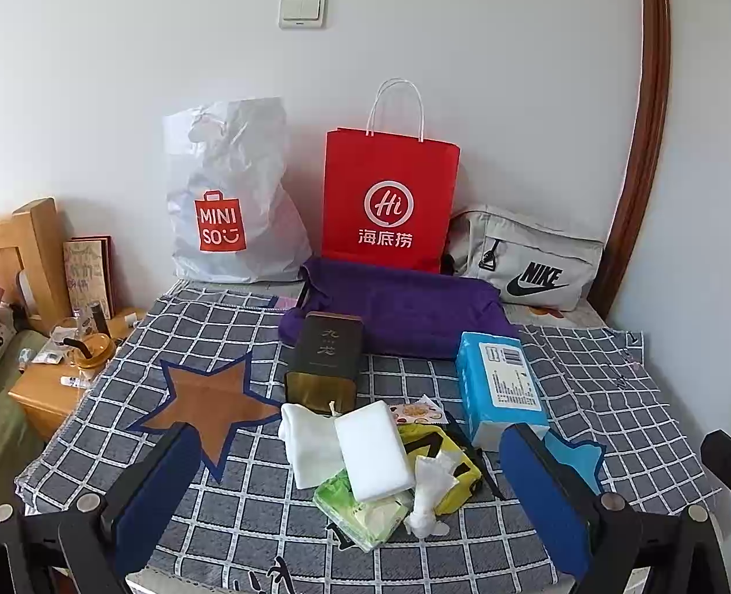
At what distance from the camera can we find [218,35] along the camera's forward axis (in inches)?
20.89

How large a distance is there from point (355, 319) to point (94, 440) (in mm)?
361

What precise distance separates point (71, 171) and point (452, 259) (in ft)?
3.08

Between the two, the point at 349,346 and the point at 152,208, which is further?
the point at 152,208

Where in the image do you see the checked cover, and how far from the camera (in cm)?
(218, 327), 50.6 cm

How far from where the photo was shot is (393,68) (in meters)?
0.59

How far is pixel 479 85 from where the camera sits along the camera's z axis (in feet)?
2.00

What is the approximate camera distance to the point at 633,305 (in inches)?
27.91

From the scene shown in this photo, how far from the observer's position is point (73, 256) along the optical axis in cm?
69.6

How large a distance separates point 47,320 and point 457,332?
103.2 centimetres

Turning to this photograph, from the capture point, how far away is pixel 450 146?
561 mm

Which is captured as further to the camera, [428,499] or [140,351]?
[140,351]

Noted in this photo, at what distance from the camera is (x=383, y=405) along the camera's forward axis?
0.30 m

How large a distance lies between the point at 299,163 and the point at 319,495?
0.61 meters

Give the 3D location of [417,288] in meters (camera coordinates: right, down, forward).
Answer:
(0.097, -0.017, 0.659)

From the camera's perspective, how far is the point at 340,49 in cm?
56.8

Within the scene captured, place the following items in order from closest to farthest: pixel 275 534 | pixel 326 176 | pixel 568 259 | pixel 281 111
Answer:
1. pixel 275 534
2. pixel 281 111
3. pixel 326 176
4. pixel 568 259

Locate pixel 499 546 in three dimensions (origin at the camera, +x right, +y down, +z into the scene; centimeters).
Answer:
(13.3, 23.6, 26.4)
